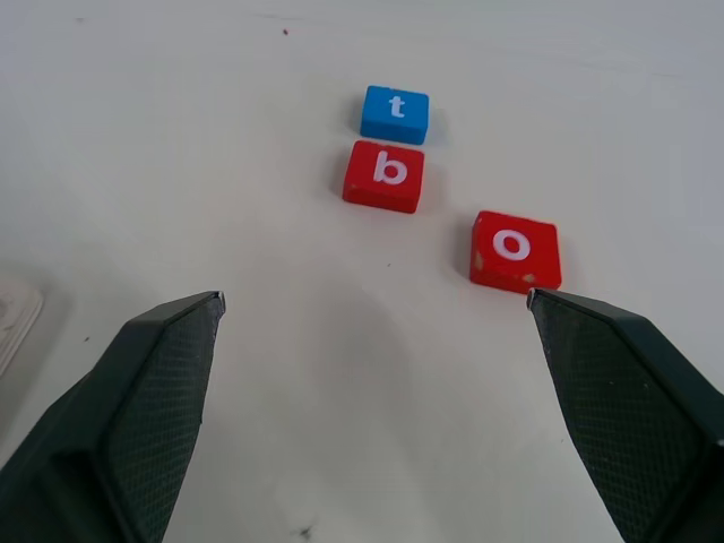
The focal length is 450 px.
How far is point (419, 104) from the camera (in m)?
0.214
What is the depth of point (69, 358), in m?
0.137
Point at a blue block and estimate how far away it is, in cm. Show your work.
Pixel: (396, 115)
Edges: (364, 110), (427, 120)
Apparent size = √((427 - 364)² + (120 - 110)²) = 64 px
Real size ≈ 3.0 cm
Depth = focal length · real size / apparent size = 450 · 3.0 / 64 = 21.1 cm
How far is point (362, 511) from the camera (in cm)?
12.1
